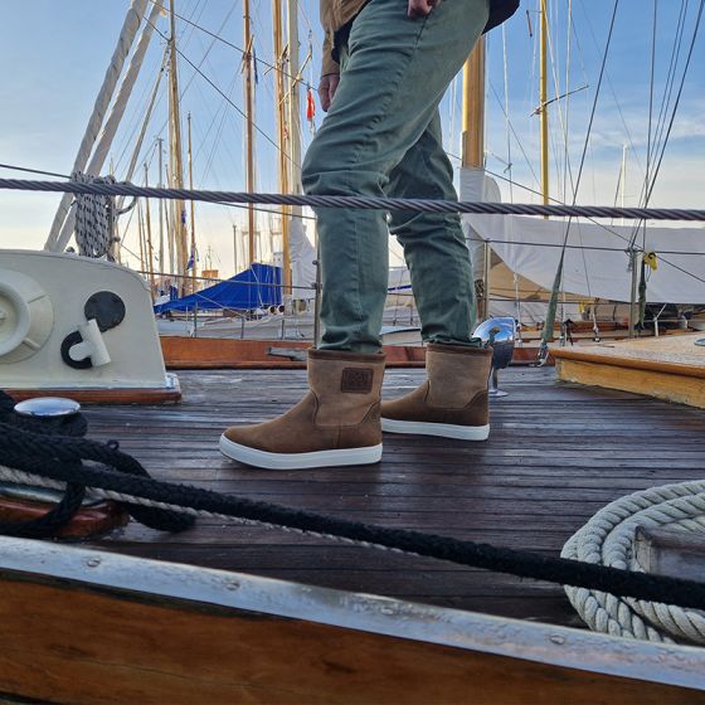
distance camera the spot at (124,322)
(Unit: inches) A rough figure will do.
Approximately 99 in.
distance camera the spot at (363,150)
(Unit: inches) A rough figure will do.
Approximately 70 in.
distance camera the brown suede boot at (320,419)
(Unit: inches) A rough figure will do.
Approximately 70 in.
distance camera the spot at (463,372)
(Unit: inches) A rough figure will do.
Approximately 80 in.
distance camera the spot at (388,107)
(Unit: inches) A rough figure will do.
Approximately 69 in.
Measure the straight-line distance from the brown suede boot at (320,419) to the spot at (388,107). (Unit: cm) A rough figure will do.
Approximately 59 cm.
